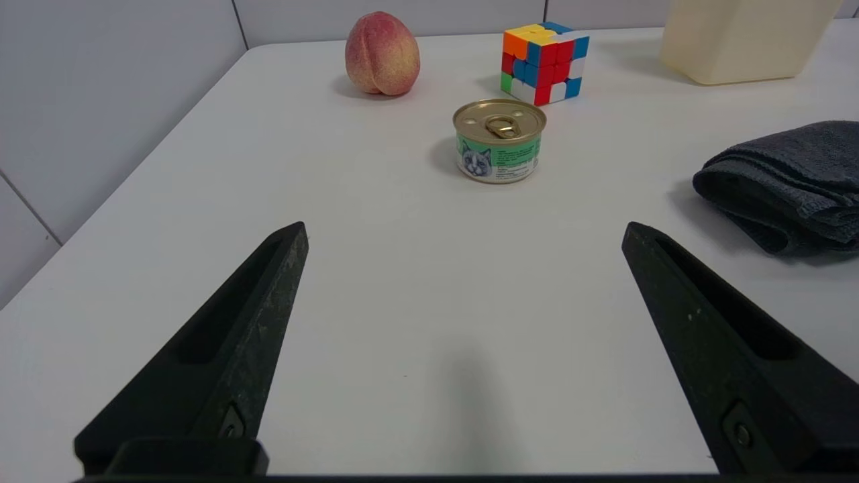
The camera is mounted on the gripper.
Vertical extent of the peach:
67 mm.
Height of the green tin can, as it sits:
35 mm.
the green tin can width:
57 mm.
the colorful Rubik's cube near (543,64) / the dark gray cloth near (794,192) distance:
222 mm.
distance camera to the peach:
392 mm.
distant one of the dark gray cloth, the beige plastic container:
The beige plastic container.
